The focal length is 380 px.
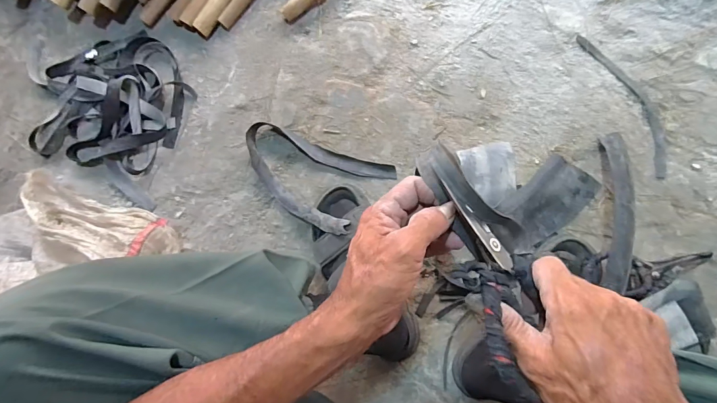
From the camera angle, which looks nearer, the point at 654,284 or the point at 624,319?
the point at 624,319

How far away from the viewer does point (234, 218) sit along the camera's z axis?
687 mm

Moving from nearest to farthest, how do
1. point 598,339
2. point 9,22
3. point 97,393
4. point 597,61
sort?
point 598,339, point 97,393, point 597,61, point 9,22

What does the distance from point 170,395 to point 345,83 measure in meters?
0.539

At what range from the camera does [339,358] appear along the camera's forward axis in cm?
28.1

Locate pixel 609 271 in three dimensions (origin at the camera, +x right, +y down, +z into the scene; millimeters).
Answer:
(359, 100, 537)

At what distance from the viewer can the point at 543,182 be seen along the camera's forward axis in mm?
614

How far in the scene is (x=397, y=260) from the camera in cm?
27.4

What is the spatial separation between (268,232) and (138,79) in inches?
15.37

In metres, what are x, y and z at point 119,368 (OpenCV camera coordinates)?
(-0.180, 0.127, 0.284)

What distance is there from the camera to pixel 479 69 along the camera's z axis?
652 mm

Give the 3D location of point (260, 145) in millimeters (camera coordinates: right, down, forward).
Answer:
(-178, -102, 687)

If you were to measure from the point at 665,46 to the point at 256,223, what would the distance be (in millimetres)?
763

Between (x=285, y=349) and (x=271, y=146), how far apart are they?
1.550 ft

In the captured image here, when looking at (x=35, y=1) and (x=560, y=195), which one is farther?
(x=35, y=1)

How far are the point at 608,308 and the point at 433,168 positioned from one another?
16.0 centimetres

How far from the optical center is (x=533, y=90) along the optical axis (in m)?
0.641

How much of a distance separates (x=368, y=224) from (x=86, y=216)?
0.600 metres

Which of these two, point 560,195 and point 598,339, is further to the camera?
point 560,195

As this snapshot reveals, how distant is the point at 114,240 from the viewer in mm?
633

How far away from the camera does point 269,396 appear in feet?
0.894

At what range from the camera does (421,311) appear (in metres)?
0.632

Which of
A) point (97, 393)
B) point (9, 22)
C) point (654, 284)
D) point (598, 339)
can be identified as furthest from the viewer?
point (9, 22)
